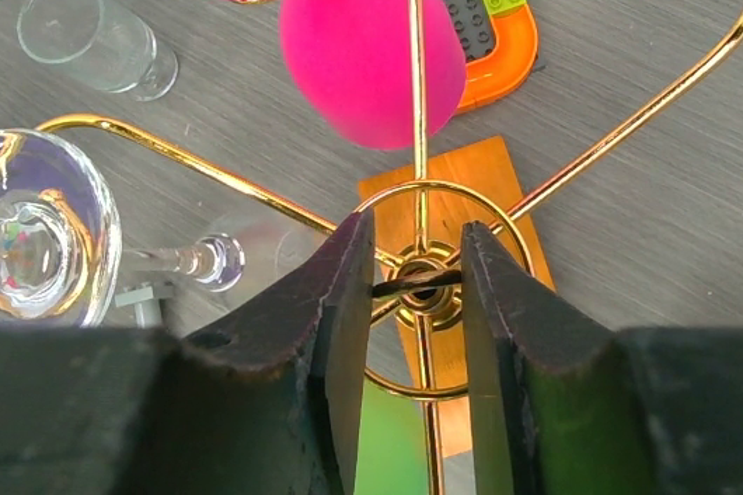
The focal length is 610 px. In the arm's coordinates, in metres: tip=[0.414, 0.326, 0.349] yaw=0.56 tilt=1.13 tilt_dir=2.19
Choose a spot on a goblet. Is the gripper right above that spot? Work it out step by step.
Goblet: pixel (11, 253)
Spot straight below the gripper: (478, 287)
Gap right in the picture ≈ -0.111 m
Gap up in the picture ≈ -0.004 m
Picture right, in the arm's axes = (cos(yaw), sin(yaw)) = (cos(0.56), sin(0.56)) = (0.847, 0.531)
Picture up, in the arm's axes = (-sin(yaw), cos(yaw)) = (-0.531, 0.847)
Move = gap right × picture right + gap up × picture up = -0.111 × (0.847, 0.531) + (-0.004) × (-0.531, 0.847) = (-0.092, -0.062) m
Goal = tip + move = (0.414, 0.326) + (-0.092, -0.062) = (0.322, 0.264) m
Length of the move = √((-0.092)² + (-0.062)²) = 0.111 m
Lined up (within 0.02 m)? 0.111 ≥ 0.02, so no
